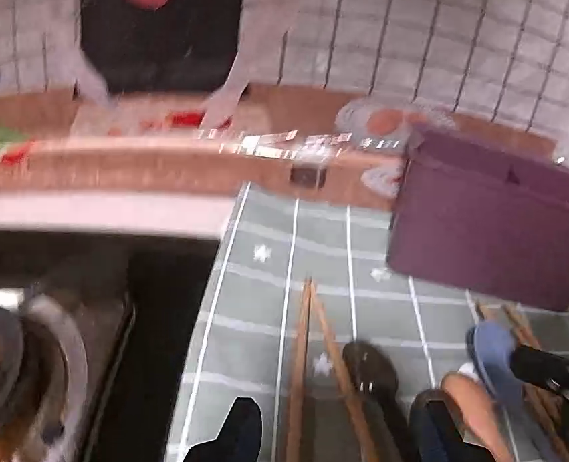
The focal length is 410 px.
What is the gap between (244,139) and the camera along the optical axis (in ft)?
1.261

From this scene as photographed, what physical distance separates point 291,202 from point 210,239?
0.092 metres

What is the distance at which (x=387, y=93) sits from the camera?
34.9 centimetres

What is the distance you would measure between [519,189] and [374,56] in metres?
0.169

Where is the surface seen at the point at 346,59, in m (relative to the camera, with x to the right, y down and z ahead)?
(0.049, -0.152, 0.335)

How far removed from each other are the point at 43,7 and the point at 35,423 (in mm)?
365

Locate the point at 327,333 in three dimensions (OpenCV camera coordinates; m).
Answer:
(0.028, 0.068, 0.266)

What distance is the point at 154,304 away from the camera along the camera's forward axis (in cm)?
27.7

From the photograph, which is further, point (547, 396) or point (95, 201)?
point (95, 201)

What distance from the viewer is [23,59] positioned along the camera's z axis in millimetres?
340

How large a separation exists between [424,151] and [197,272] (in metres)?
0.209

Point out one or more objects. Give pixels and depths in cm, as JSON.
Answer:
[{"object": "dark spoon", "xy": [372, 377], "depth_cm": 23.9}]

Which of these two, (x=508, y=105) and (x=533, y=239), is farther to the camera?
(x=508, y=105)

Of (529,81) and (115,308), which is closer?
(115,308)

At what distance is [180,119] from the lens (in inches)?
14.85

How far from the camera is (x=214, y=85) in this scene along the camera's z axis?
35.8 centimetres

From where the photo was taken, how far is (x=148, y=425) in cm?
19.9

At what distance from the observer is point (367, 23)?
0.316 meters
